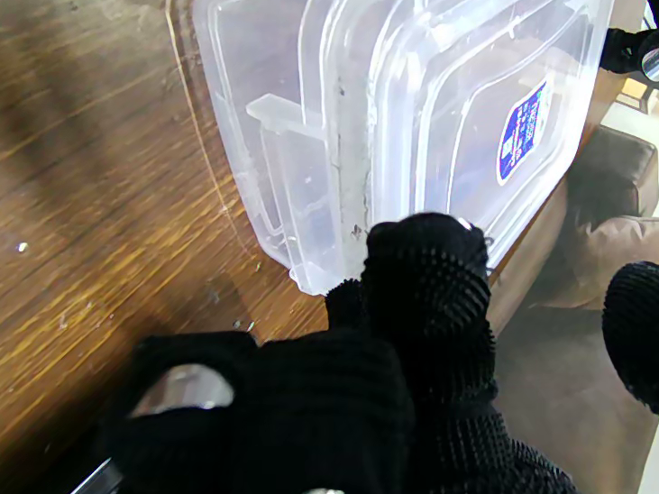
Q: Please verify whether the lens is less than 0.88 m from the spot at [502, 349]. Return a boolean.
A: True
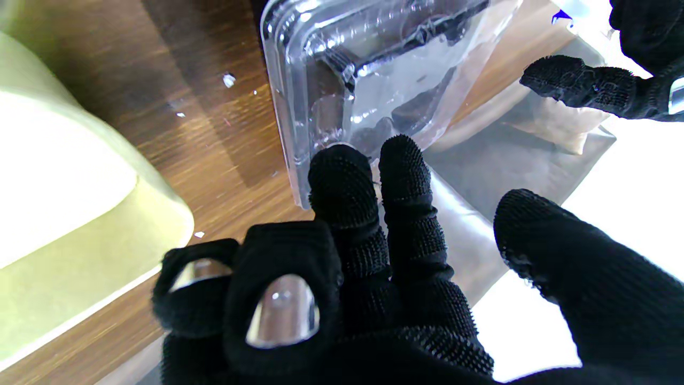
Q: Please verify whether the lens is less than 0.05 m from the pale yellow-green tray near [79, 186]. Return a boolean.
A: False
